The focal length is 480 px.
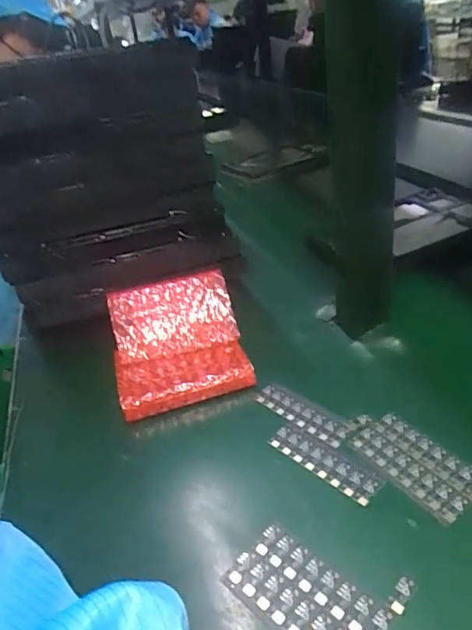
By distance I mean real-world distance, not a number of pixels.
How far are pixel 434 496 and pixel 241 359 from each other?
204mm

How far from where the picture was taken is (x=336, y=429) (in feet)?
1.313

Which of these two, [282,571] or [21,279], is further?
[21,279]

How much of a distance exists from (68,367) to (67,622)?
32.3 centimetres

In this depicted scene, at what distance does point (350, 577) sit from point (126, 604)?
139mm

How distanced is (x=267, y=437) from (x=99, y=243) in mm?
277

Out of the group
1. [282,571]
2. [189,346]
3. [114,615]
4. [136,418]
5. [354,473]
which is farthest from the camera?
[189,346]

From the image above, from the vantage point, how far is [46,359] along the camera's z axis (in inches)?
20.40

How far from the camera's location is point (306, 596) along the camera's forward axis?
0.293 m

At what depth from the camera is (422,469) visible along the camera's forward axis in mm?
358

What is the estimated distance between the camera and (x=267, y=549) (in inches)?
12.70

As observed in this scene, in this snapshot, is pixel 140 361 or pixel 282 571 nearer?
pixel 282 571

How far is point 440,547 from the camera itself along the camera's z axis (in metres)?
0.309

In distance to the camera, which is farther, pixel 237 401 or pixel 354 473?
pixel 237 401

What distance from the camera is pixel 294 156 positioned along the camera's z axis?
45.43 inches

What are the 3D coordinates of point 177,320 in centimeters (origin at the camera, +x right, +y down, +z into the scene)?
(-6.0, 0.6, 49.1)

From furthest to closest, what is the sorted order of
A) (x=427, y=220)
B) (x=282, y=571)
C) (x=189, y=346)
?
1. (x=427, y=220)
2. (x=189, y=346)
3. (x=282, y=571)

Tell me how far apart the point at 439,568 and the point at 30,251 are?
0.450m

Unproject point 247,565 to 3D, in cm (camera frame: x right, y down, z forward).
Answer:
(0.7, 16.2, 31.3)

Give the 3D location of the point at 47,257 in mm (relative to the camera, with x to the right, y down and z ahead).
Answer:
(-198, -60, 508)

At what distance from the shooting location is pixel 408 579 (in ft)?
0.957

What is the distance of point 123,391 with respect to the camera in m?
0.451

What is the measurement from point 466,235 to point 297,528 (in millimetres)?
495
